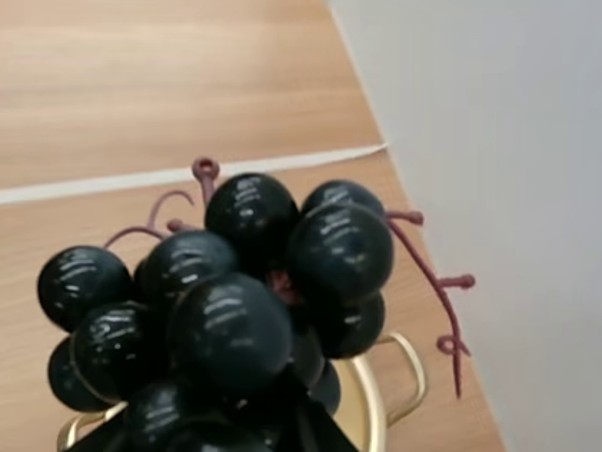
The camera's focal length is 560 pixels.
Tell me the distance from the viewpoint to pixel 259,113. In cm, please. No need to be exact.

52

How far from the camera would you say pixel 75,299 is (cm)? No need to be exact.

12

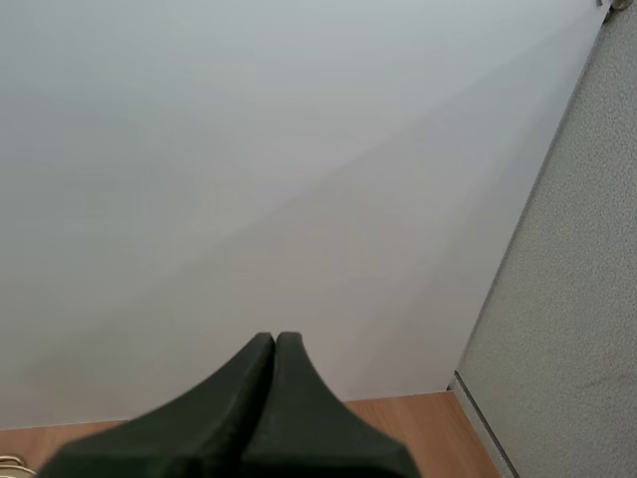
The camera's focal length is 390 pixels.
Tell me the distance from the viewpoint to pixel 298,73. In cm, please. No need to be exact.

38

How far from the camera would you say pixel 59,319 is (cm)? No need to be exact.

48

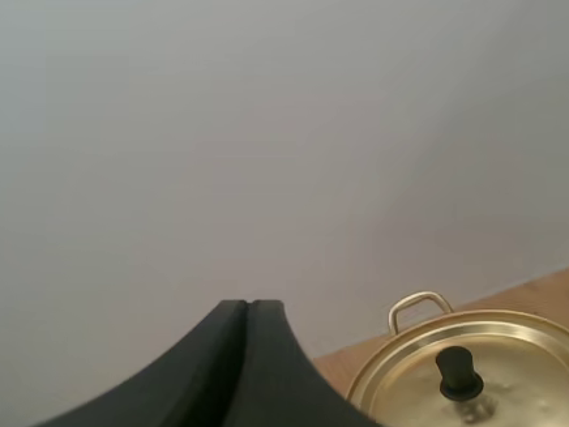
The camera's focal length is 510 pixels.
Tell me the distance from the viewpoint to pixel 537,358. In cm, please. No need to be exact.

34

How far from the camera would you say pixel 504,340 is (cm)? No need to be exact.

37

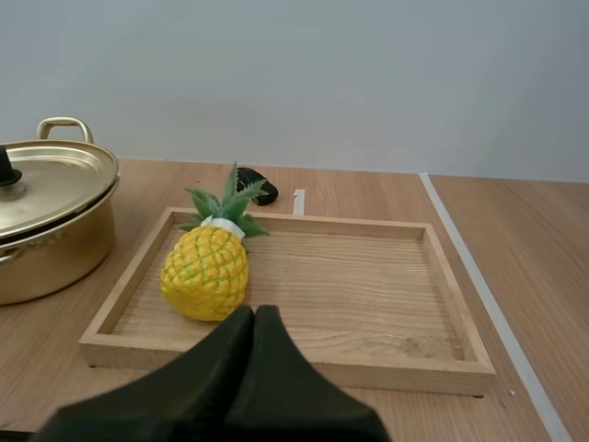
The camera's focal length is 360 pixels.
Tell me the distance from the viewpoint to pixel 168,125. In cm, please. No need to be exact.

46

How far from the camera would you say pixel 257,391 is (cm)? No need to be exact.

6

